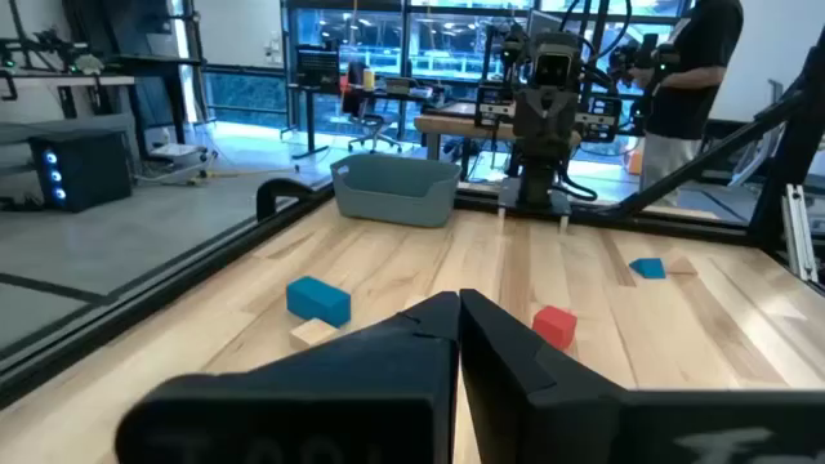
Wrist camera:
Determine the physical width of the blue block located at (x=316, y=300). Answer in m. 0.036
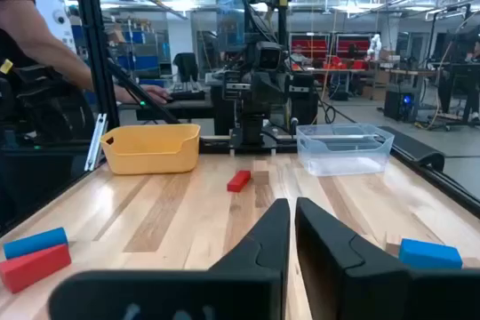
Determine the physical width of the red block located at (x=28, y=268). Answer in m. 0.032
